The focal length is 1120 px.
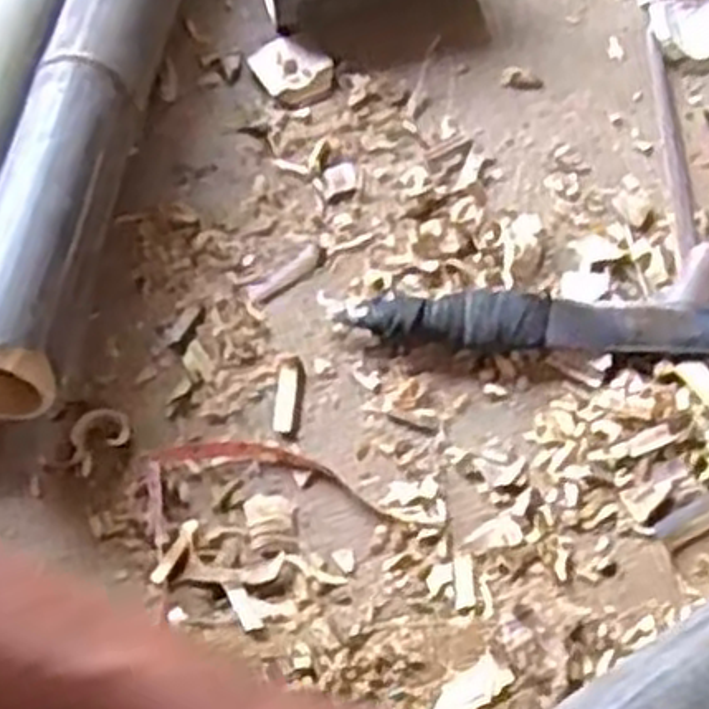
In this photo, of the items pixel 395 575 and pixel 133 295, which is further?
pixel 133 295

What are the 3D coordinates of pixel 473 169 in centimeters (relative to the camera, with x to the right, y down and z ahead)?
(7.7, -11.7, 71.9)

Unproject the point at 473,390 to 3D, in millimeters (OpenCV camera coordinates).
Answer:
(70, 22, 647)

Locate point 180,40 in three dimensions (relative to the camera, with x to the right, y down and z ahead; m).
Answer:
(-0.115, -0.212, 0.796)

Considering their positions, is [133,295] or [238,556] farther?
[133,295]

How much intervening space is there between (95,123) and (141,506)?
0.697ft

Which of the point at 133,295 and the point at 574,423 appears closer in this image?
the point at 574,423

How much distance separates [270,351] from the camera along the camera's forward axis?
66.8cm

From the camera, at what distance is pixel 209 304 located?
68.6 cm

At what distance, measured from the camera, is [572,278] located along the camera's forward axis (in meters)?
0.68

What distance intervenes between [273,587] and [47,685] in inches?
11.14

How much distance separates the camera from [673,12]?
2.509 ft

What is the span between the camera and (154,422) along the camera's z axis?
2.146 ft

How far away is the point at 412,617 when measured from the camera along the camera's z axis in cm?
58.1

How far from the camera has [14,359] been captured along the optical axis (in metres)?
0.58

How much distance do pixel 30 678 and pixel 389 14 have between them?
0.56 m

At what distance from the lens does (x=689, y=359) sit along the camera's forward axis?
630 millimetres

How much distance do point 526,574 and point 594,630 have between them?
0.05 meters

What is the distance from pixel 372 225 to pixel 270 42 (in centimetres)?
16.0

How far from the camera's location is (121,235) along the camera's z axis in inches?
28.06

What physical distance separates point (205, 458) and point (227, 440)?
17mm
